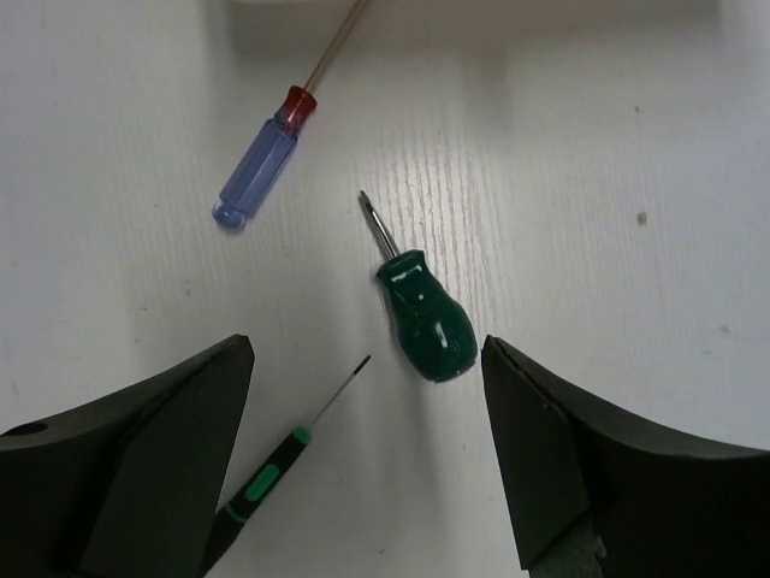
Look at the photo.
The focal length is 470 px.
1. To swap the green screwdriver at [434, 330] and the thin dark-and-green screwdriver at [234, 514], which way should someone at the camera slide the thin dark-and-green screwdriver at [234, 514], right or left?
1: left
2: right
2
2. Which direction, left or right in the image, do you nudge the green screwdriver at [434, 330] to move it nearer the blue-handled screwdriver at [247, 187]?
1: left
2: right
1
